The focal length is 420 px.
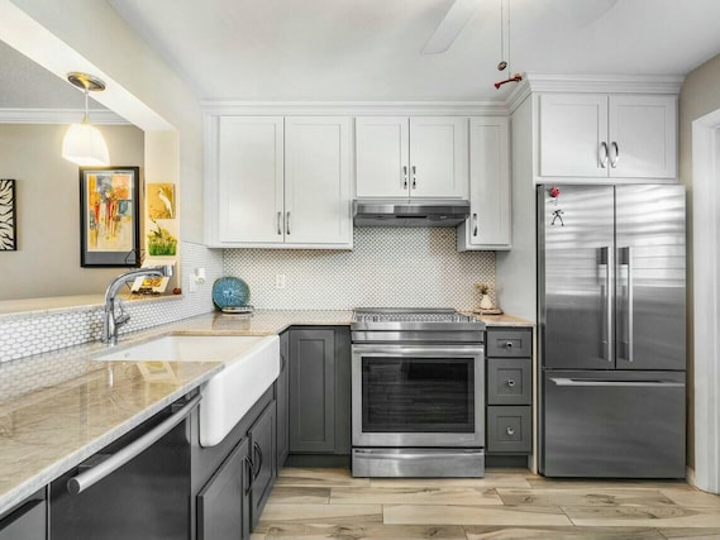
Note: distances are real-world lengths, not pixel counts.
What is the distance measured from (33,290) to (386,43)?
292 cm

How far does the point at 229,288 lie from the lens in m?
3.05

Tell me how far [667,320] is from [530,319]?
0.75 m

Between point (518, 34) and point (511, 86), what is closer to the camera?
point (518, 34)

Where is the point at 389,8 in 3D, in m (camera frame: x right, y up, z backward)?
(0.13, 1.16, -1.86)

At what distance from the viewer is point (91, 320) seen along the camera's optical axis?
1.76 m

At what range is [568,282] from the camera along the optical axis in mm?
2403

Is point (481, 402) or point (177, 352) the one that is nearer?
point (177, 352)

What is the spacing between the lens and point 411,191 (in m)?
2.91

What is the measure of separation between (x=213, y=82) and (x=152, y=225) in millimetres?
978

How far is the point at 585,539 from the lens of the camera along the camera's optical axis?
1916mm

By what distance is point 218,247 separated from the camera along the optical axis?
2.97 meters

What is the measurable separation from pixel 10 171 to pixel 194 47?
1.83 meters

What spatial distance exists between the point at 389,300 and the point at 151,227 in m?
1.69

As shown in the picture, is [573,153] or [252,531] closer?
[252,531]

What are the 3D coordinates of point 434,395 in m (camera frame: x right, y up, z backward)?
(0.45, -0.76, -2.53)

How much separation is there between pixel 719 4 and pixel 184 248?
2969 millimetres

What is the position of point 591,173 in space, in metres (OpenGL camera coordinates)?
(1.43, 0.59, -2.54)

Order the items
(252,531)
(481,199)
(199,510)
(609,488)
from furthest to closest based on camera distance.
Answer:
(481,199)
(609,488)
(252,531)
(199,510)

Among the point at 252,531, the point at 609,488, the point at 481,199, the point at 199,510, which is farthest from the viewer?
the point at 481,199

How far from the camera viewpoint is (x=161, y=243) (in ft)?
8.26

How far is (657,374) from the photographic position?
7.83 ft

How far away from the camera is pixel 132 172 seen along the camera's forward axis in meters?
2.96
